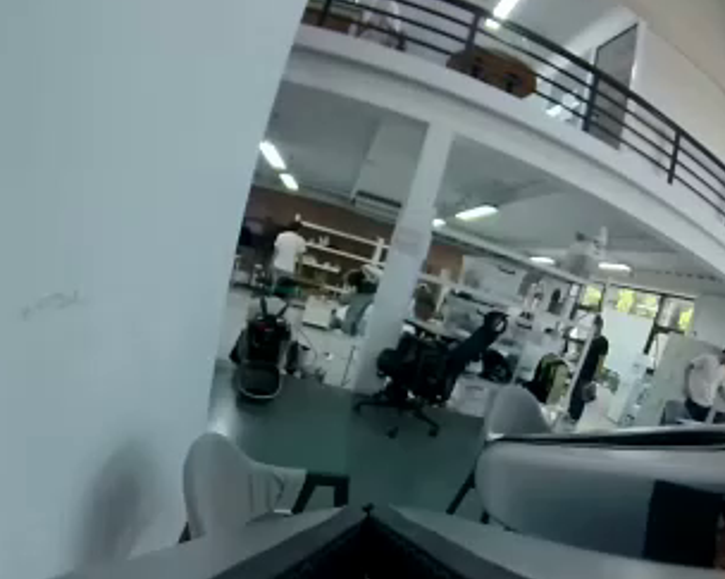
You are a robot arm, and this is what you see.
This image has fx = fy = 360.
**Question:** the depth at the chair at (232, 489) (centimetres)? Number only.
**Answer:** 61.7

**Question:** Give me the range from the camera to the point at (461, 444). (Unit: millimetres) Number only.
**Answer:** 2625

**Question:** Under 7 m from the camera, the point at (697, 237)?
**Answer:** yes

